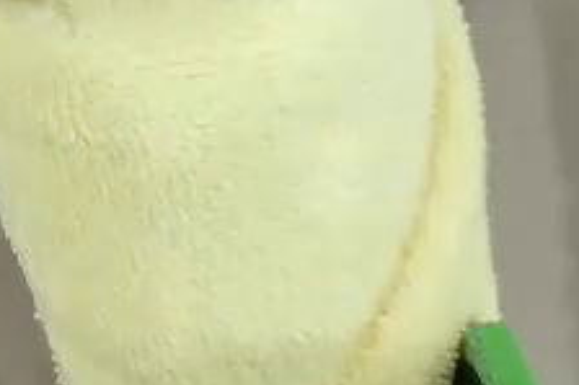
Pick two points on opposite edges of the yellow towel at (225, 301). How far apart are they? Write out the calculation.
Actual size ≈ 7.0 cm
Endpoints: (47, 342), (488, 241)
Size in the image = √((488 - 47)² + (342 - 241)²) = 452 px
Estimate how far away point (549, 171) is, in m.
0.22
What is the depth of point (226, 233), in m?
0.12
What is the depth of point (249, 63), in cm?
11.8
